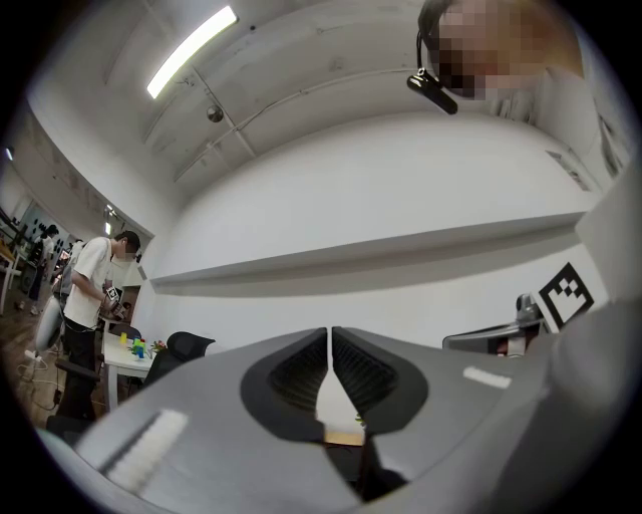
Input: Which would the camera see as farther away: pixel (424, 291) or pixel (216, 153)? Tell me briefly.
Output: Pixel (216, 153).
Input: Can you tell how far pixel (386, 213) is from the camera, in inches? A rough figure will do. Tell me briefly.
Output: Somewhere near 23 in.
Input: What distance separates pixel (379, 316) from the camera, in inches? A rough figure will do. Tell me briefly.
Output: 22 in from the camera.
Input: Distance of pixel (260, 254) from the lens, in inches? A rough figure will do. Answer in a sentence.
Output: I'd say 29 in.
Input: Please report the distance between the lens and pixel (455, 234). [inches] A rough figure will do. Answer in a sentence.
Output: Its depth is about 19 in.
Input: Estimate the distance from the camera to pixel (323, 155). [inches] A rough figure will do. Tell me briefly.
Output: 41 in.
